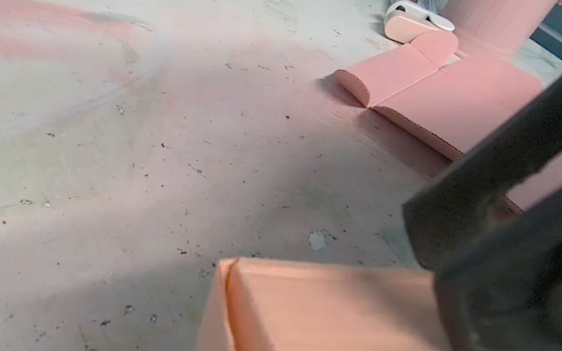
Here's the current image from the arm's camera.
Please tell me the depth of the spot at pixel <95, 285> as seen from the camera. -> 174 millimeters.
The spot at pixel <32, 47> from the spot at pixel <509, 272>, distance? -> 298 millimeters.
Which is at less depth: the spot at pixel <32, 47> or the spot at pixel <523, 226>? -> The spot at pixel <523, 226>.
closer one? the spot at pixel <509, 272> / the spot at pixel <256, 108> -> The spot at pixel <509, 272>.
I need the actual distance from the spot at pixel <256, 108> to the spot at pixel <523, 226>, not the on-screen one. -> 259 millimeters.
